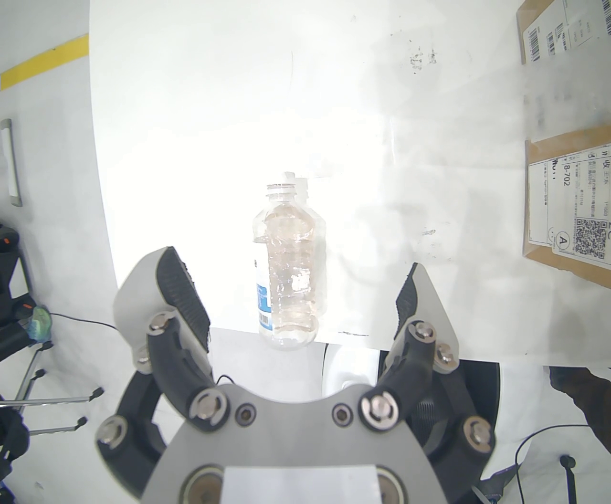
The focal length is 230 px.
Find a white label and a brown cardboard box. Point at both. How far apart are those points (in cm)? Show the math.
White label: at (261, 259), depth ≈ 22.2 cm
Brown cardboard box: at (533, 252), depth ≈ 20.4 cm
Offset in the image plane ≈ 26.1 cm
Depth offset = 22.2 − 20.4 = 1.8 cm
Distance = √(offset in the image plane² + depth offset²) = √(26.1² + 1.8²) = 26.2 cm
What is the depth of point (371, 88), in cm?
21.8
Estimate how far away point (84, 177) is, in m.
1.049
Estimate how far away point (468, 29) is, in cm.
18.8
